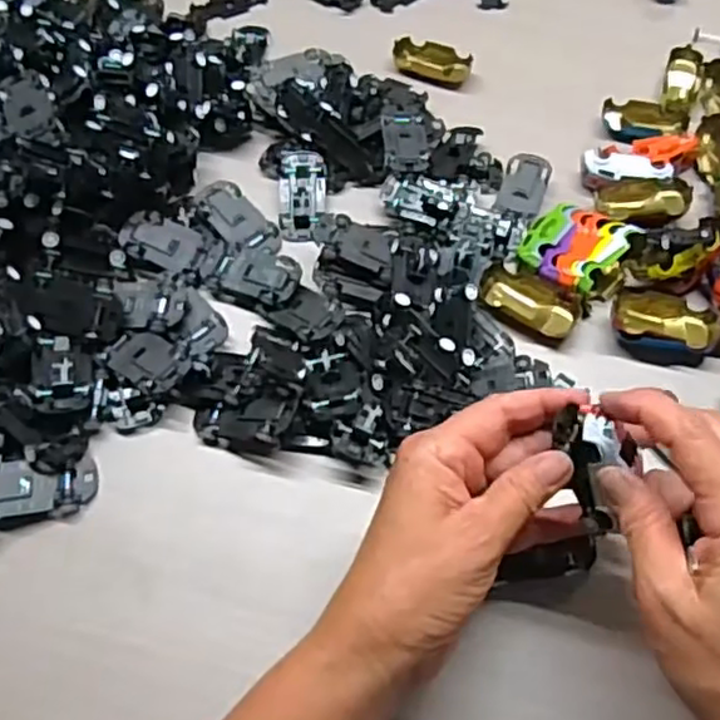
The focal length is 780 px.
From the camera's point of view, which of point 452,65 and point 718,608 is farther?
point 452,65

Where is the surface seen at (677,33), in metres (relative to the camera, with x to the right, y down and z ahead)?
(0.275, -0.283, 0.617)

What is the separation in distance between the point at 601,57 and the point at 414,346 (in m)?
0.349

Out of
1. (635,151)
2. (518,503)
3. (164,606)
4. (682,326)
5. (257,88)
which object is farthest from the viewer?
(257,88)

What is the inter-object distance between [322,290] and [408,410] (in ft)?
0.337

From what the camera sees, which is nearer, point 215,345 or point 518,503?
point 518,503

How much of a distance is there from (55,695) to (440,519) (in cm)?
21.4

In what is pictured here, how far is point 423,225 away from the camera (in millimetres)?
508

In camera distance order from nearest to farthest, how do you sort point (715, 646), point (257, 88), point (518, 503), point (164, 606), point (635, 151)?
point (715, 646) → point (518, 503) → point (164, 606) → point (635, 151) → point (257, 88)

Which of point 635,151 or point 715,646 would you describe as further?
point 635,151

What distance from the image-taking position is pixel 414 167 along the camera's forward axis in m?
0.514

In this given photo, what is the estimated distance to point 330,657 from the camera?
311mm

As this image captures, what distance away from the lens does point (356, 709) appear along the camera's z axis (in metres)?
0.310

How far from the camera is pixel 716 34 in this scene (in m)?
0.609

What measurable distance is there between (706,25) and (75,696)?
65.6 cm

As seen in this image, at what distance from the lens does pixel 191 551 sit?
0.427 meters

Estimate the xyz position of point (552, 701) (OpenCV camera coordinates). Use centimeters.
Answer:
(9.1, 15.6, 37.4)

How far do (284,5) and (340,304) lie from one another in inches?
12.82

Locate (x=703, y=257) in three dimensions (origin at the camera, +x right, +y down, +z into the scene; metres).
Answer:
(0.217, -0.064, 0.465)

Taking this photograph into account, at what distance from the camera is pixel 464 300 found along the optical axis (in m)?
0.445

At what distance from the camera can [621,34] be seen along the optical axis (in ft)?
2.056

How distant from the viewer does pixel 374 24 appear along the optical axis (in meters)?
0.636

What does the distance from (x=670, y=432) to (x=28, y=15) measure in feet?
1.794
